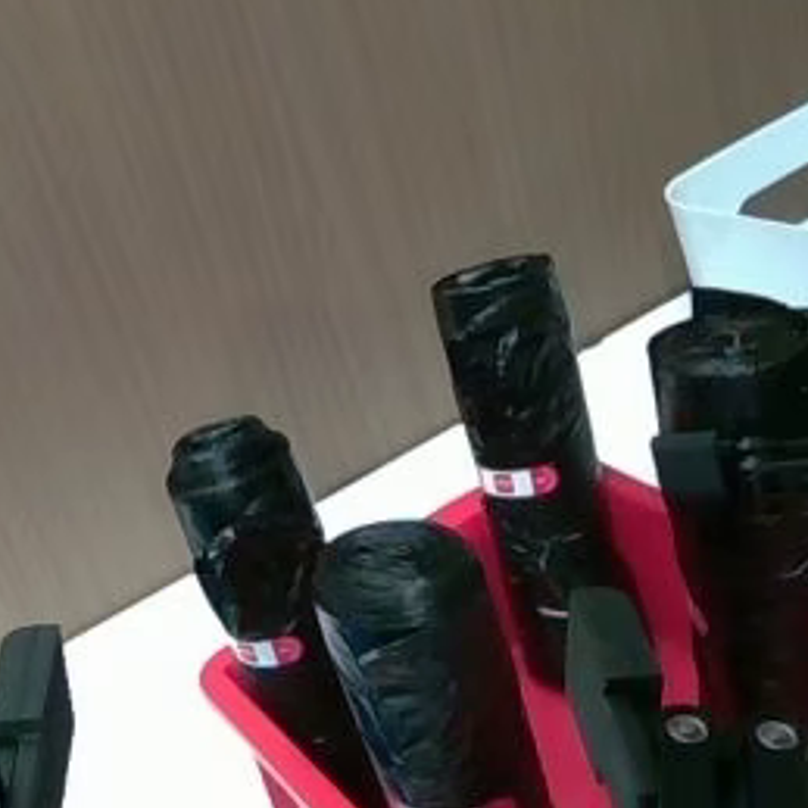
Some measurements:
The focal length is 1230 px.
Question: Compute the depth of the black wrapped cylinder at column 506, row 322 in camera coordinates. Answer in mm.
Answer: That's 432 millimeters.

